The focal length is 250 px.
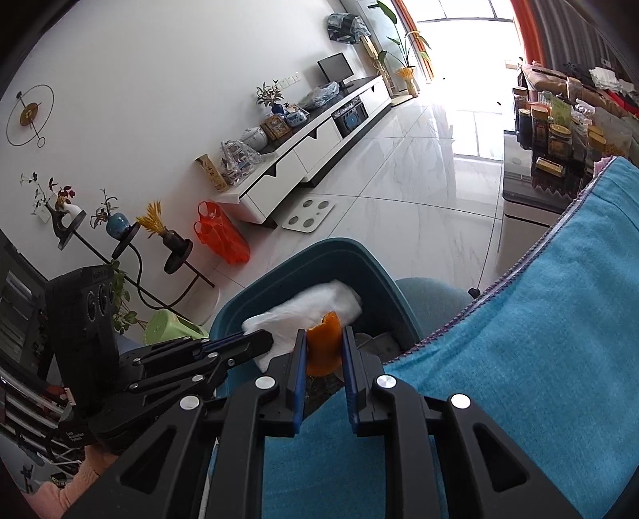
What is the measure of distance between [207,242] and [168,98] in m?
1.025

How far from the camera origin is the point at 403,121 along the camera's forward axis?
6.001 ft

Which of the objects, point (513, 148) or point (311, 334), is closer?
point (311, 334)

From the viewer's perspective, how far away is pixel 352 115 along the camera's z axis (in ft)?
5.554

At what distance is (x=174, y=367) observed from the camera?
15.7 cm

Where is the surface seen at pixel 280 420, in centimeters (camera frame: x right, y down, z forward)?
(-1.2, 4.4, 6.6)

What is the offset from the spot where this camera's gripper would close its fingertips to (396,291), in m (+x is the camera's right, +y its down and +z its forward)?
(0.057, -0.025, 0.056)

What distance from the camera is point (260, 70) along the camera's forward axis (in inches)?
53.31

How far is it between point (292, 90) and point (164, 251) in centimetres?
162.6

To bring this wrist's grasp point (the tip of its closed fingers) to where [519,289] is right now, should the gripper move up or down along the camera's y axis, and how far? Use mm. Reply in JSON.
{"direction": "up", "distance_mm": 30}

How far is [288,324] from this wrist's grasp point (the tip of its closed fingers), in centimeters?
6.0

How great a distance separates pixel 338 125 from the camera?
163.8cm

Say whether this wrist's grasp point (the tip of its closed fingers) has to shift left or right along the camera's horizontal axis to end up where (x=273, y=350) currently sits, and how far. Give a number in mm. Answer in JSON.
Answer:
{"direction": "left", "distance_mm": 38}

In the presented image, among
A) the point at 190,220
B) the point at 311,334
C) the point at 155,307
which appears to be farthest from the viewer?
the point at 190,220

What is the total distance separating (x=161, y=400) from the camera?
9.7cm

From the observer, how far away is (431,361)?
100 millimetres

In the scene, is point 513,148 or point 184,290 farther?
point 184,290

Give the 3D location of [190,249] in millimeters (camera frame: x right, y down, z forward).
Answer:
(-741, -153, 1246)

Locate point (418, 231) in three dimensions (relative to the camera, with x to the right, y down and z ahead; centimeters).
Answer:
(45.1, -21.0, 106.1)

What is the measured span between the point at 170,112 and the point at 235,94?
495 millimetres

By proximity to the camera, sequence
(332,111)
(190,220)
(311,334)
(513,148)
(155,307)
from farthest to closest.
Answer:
(332,111) → (190,220) → (155,307) → (513,148) → (311,334)

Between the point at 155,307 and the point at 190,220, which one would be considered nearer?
the point at 155,307

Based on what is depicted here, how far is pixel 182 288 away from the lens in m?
1.460

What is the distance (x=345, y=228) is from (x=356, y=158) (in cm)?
79.1

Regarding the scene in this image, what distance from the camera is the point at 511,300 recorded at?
9.5 cm

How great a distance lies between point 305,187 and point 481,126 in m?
1.538

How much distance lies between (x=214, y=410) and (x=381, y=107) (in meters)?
2.627
